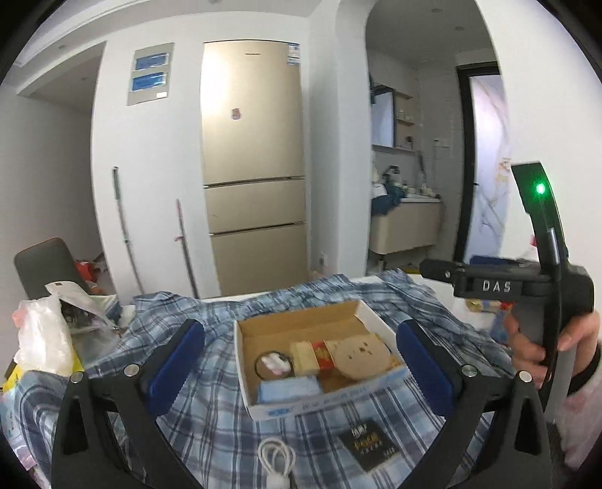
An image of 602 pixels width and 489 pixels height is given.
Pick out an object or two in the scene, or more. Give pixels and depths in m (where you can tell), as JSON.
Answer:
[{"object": "black packet", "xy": [371, 446], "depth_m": 0.175}, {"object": "open cardboard box", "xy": [301, 408], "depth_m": 0.235}, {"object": "round tan disc", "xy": [359, 356], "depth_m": 0.291}, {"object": "blue plaid shirt", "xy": [211, 399], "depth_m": 0.256}, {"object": "white cable", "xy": [277, 457]}, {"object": "pale blue pack", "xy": [288, 389], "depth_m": 0.250}]

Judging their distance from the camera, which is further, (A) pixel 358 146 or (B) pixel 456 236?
(B) pixel 456 236

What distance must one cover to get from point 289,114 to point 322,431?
1233mm

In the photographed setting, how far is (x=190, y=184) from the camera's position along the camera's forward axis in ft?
4.62

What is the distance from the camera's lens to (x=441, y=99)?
4.992 feet

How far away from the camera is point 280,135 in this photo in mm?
1057

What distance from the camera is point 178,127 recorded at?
48.77 inches

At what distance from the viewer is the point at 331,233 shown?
1.55 metres

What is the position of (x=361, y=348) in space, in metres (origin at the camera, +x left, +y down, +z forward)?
(-0.086, 0.136, 0.305)

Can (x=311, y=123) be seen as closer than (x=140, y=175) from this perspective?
No

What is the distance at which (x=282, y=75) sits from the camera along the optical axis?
0.94m

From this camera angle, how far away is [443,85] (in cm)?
142.8

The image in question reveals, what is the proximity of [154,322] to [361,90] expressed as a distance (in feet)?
5.14

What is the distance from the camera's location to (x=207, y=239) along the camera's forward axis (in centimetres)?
157.6

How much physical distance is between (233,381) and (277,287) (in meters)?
1.05

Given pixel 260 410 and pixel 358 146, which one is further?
pixel 358 146

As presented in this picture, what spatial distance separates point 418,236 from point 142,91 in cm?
239.6

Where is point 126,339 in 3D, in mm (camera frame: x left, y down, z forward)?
(303, 149, 295)
